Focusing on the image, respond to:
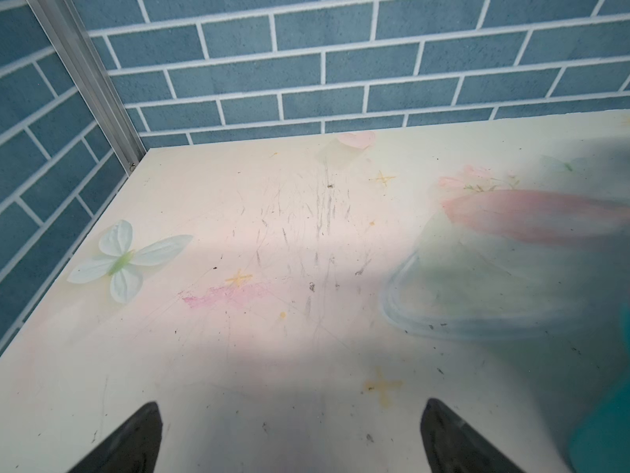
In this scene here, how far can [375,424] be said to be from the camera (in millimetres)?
153

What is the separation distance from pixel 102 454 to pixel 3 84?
0.383m

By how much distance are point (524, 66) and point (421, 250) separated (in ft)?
1.025

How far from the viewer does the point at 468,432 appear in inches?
2.93

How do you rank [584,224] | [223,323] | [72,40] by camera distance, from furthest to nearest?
[72,40]
[584,224]
[223,323]

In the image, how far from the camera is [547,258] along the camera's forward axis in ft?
0.788

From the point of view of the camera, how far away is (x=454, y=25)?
1.161 feet

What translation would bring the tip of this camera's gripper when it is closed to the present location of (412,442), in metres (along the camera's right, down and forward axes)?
(0.065, 0.051, 0.058)

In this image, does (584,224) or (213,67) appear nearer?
(584,224)

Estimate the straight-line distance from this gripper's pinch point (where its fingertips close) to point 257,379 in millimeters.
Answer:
91

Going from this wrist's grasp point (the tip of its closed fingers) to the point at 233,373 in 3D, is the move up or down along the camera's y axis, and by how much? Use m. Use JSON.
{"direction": "down", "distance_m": 0.030}

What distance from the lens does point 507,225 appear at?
26.7 cm

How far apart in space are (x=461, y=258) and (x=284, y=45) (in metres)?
0.315

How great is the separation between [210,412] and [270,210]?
0.187 meters

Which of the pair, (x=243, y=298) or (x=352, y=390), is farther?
(x=243, y=298)

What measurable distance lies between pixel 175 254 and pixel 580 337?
12.83 inches

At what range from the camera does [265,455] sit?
14.1 centimetres

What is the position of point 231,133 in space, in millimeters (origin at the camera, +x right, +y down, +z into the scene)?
(-133, -149, 414)

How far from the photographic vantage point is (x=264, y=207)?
29.3cm

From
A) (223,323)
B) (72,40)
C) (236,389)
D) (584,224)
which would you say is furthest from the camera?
(72,40)

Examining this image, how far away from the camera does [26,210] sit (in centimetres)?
26.1

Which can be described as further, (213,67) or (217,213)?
(213,67)

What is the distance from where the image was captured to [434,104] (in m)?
0.412

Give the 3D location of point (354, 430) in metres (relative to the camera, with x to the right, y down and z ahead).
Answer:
(0.022, 0.106, 0.150)

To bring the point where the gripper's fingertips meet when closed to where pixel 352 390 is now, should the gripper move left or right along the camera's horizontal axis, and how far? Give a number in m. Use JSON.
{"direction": "right", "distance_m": 0.033}

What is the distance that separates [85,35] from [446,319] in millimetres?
502

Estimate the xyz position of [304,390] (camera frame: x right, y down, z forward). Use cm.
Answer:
(-0.7, 9.3, 16.5)
